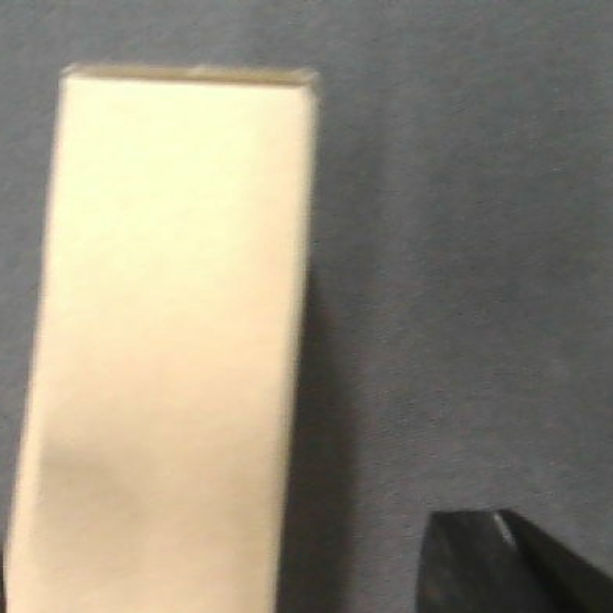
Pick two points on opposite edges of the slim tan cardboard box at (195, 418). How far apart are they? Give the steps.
Actual span ≈ 5.4 cm
Edge pixels: (29, 403), (289, 427)
Apparent span = √((289 - 29)² + (427 - 403)²) = 261 px
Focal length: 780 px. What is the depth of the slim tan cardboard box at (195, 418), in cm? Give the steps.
Distance = focal length × actual span / apparent span = 780 × 5.4 / 261 = 16.1 cm
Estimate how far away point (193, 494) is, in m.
0.157
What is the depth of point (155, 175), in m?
0.165
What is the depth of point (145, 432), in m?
0.160
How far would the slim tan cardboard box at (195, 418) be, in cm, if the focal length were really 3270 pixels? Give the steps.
Distance = focal length × actual span / apparent span = 3270 × 5.4 / 261 = 67.7 cm
